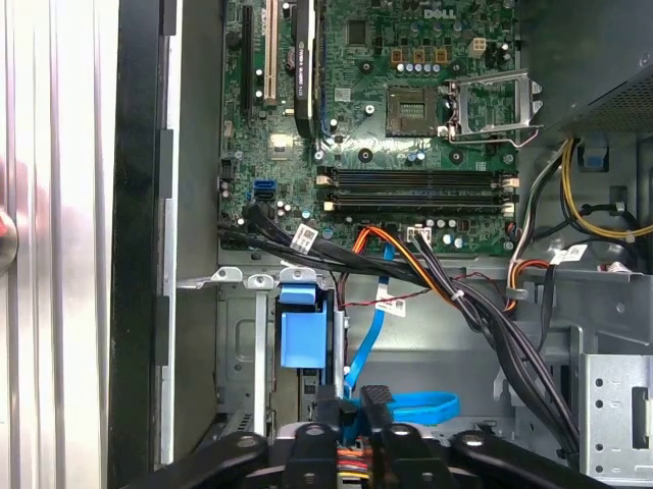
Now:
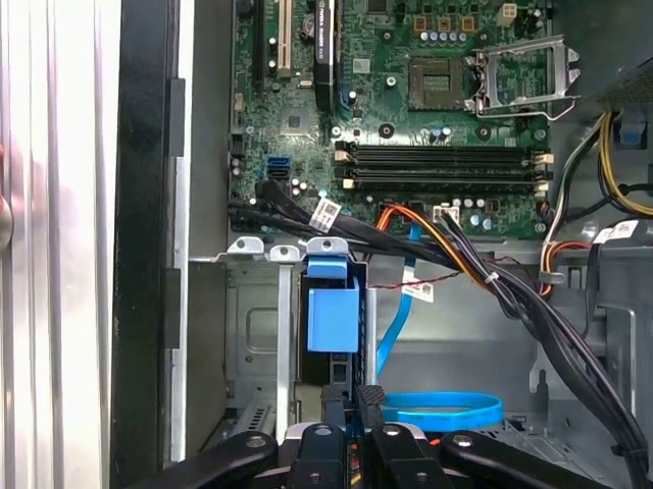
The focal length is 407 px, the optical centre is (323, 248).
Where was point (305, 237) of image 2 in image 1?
[286, 258]
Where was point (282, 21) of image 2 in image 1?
[268, 54]
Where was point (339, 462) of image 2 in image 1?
on the gripper
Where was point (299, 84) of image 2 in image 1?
[284, 111]
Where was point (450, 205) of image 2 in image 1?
[423, 226]
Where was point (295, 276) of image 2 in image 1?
[270, 301]
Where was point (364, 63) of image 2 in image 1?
[345, 92]
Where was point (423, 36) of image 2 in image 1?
[400, 67]
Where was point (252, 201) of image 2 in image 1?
[240, 221]
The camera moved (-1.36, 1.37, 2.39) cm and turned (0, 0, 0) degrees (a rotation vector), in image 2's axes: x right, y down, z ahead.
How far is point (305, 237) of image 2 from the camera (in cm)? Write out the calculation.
Match in image 1: (286, 258)
Lens distortion: small
Without the rotation = (286, 258) rotated by (0, 0, 0) degrees = (286, 258)
Disparity in y = 258 - 237 = 21 px
Pixels from centre = 258 - 248 = 10 px
Depth = (focal length * move down - pixels from centre * move ahead) / disparity = (407 * 1.37 - 10 * 2.39) / 21 = (557.59 - 23.9) / 21 = 533.69 / 21 = 25.4 cm
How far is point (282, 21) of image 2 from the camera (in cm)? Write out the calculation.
Match in image 1: (268, 54)
Lens distortion: small
Without the rotation = (268, 54) rotated by (0, 0, 0) degrees = (268, 54)
Disparity in y = 54 - 21 = 33 px
Pixels from centre = 54 - 248 = -194 px
Depth = (focal length * move down - pixels from centre * move ahead) / disparity = (407 * 1.37 - (-194) * 2.39) / 33 = (557.59 - (-463.66)) / 33 = 1021.25 / 33 = 30.9 cm
